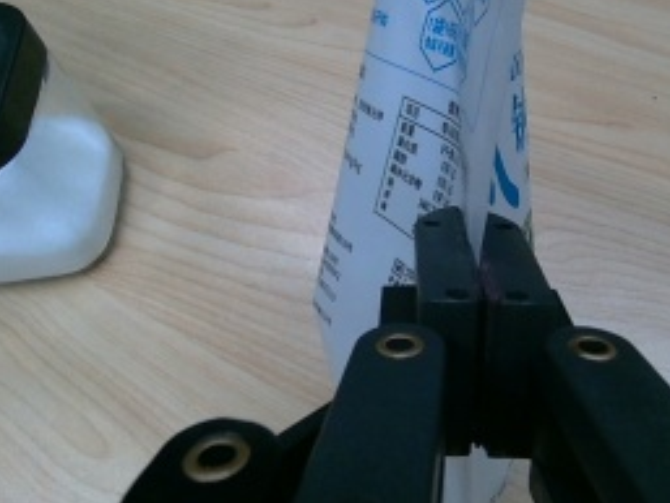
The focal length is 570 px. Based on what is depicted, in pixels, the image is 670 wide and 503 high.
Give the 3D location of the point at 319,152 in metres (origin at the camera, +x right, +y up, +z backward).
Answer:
(-0.006, 0.046, -0.267)

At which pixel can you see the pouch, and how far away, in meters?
[439, 95], 0.117 meters

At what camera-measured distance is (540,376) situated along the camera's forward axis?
7.3 cm

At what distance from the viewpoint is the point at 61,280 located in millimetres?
255

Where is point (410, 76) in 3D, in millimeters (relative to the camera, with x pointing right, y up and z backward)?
(17, 38, -122)

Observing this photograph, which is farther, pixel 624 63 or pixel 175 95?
pixel 175 95

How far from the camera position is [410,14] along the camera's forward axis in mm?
120

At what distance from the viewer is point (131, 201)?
0.886 feet

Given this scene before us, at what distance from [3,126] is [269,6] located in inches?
7.16

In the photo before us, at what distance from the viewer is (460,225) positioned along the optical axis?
0.105 m

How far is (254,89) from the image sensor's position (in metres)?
0.295

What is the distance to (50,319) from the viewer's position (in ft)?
0.806

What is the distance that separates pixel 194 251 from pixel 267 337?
0.054 m

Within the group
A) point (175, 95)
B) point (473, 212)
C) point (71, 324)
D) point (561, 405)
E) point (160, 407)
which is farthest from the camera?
point (175, 95)

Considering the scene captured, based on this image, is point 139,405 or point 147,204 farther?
point 147,204

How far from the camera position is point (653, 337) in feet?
0.643

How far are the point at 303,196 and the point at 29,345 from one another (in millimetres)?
123

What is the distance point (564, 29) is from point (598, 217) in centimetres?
11.9
